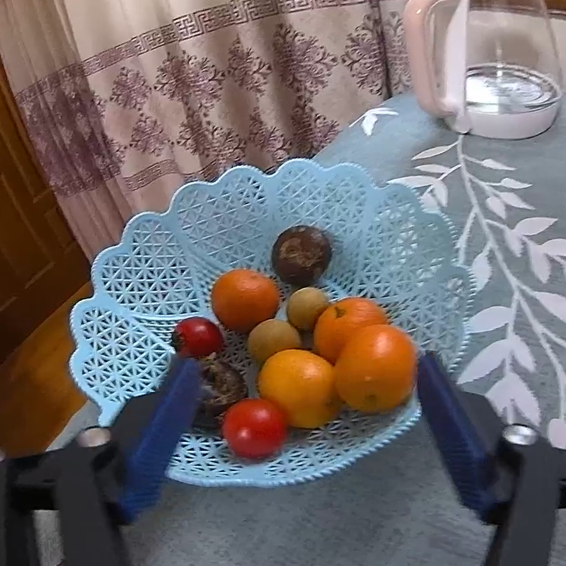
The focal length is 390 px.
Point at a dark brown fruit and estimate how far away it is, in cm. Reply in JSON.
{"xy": [301, 253], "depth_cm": 24.6}
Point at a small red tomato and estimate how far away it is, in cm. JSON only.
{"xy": [255, 426], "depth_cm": 15.2}
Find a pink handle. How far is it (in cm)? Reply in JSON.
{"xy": [420, 8], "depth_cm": 28.1}
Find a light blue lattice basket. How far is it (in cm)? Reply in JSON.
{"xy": [392, 249], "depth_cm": 23.8}
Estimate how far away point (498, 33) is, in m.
0.325
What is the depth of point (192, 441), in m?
0.164
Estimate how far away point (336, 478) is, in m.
0.163
